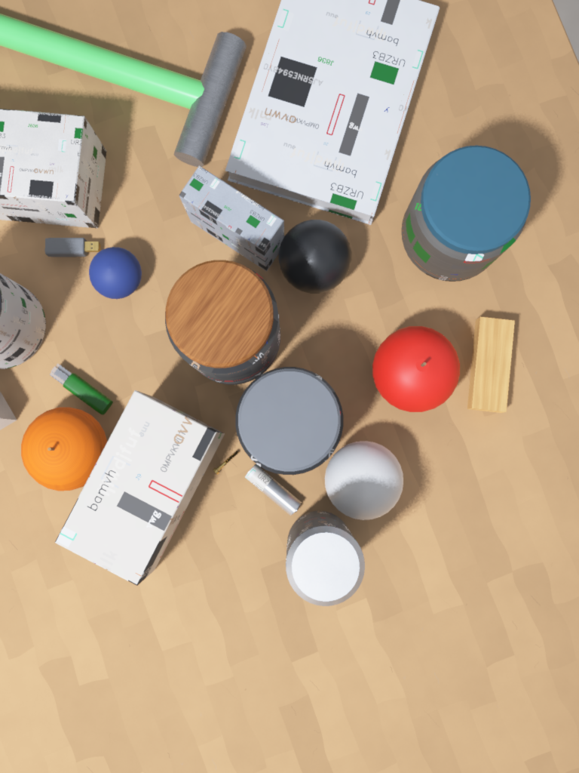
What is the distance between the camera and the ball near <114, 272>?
Depth: 25.0 inches.
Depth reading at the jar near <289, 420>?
It's roughly 22.5 inches from the lens.
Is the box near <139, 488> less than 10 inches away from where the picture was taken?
No
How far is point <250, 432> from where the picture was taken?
Roughly 22.5 inches.
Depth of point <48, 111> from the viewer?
It's 27.1 inches away.
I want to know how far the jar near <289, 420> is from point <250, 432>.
They're about 1.1 inches apart.
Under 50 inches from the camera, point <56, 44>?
Yes
